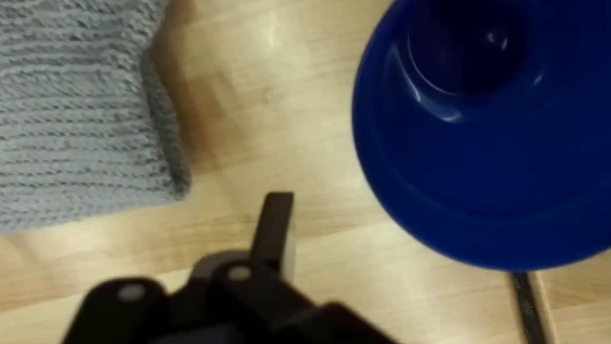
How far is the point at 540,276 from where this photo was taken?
0.32 metres

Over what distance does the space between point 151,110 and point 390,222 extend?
0.460ft

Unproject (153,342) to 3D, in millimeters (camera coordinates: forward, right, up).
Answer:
(104, -26, -29)

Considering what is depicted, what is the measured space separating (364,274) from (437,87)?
0.12 m

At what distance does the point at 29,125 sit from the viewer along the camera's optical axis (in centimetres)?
30.7

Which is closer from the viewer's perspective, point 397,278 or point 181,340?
point 181,340

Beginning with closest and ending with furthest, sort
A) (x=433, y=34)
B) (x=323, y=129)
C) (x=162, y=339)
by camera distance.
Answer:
(x=162, y=339) → (x=433, y=34) → (x=323, y=129)

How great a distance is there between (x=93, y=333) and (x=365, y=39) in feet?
0.74

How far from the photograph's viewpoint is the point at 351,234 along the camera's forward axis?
329 mm

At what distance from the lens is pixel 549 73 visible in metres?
0.24

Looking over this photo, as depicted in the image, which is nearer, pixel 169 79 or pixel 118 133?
pixel 118 133

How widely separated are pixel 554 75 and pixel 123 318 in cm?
20.3

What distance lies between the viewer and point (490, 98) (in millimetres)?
265

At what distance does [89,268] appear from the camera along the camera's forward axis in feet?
1.21

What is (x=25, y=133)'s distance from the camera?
31.0cm

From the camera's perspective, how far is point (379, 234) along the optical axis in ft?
1.07

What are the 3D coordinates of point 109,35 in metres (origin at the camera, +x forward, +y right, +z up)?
(0.284, -0.092, 0.065)

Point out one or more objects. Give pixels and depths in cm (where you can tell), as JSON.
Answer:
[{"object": "grey knitted toy", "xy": [45, 73], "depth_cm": 29.4}, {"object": "dark blue cup", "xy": [541, 130]}]
